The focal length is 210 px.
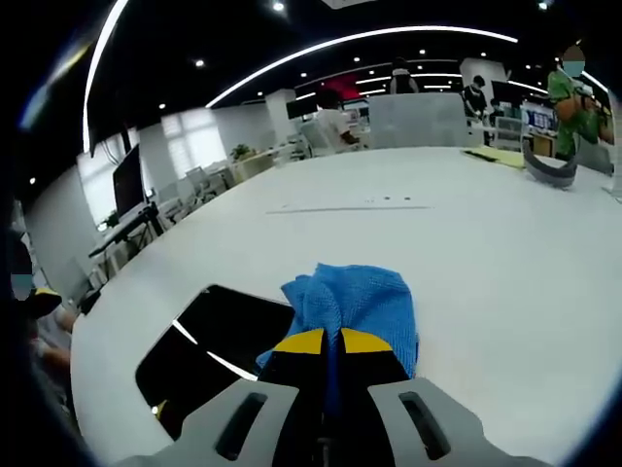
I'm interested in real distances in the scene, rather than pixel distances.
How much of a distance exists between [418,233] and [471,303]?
0.11 metres

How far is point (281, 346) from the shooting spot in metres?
0.09

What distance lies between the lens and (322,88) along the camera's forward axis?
2.27 metres

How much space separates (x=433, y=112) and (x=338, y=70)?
554.9 centimetres

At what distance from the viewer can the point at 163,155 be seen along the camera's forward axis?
3.10 metres

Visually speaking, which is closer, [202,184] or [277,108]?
[202,184]

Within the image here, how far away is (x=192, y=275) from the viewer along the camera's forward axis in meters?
0.26

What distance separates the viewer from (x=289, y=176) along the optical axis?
68.2cm

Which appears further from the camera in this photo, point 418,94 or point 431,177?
point 418,94

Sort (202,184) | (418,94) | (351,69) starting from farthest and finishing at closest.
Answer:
(351,69)
(202,184)
(418,94)

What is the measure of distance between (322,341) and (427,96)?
0.97 metres

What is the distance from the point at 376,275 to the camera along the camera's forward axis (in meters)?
0.13

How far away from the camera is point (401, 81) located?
4.892 feet

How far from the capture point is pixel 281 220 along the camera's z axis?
0.35 metres

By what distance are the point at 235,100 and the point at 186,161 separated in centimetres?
227.7

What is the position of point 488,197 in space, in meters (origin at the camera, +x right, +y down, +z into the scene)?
(0.259, -0.064, 0.240)

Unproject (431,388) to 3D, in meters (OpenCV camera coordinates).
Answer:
(0.038, 0.053, 0.050)
